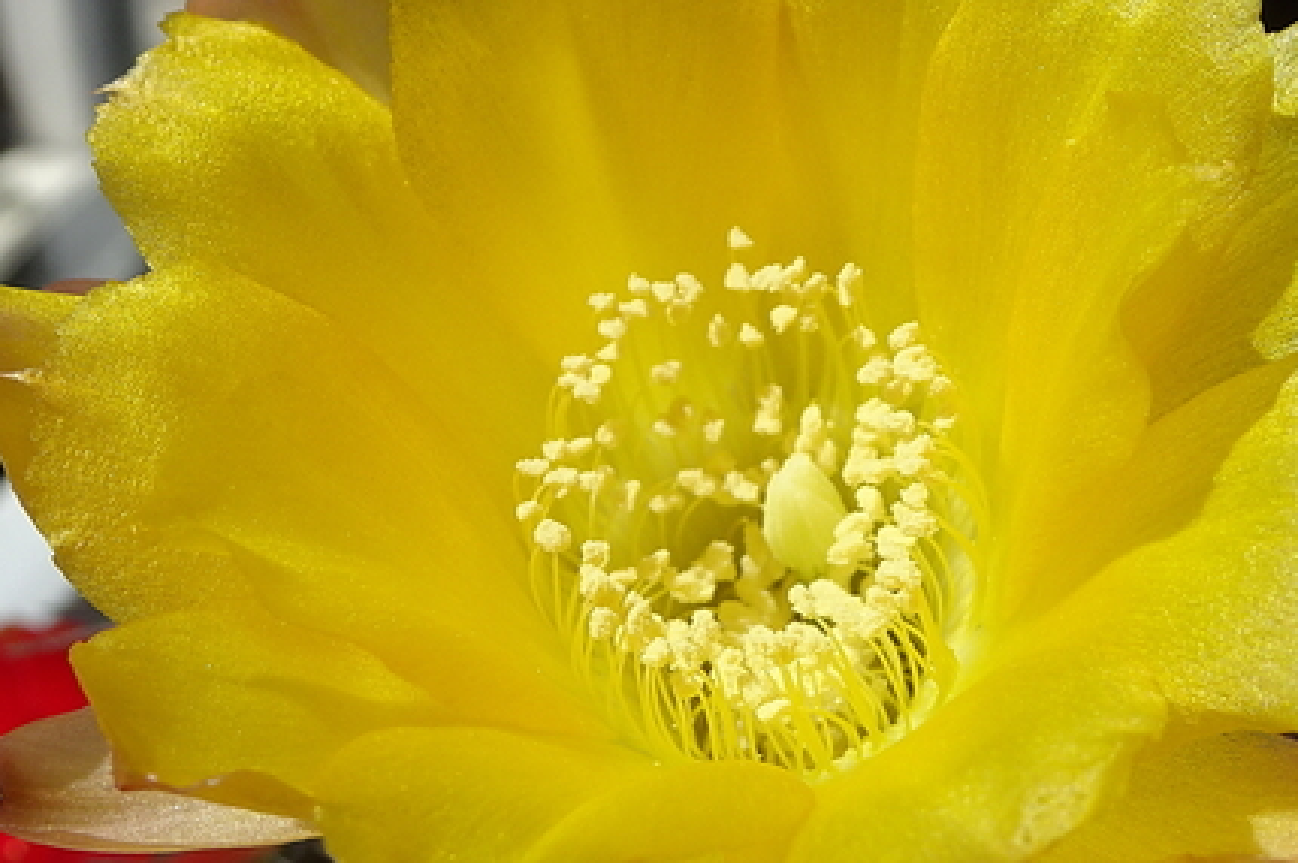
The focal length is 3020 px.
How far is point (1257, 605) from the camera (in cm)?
13.0
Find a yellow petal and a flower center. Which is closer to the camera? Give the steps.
Yellow petal: pixel (1079, 164), depth ≈ 14.3 cm
Flower center: pixel (753, 514), depth ≈ 18.4 cm
Comparison: 14.3 < 18.4
Closer: yellow petal
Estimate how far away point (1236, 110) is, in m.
0.137
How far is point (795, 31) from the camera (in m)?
0.152
